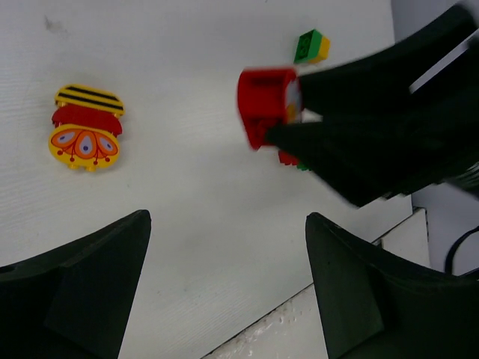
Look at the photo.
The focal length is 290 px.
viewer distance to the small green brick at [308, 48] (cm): 44
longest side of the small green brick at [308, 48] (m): 0.05
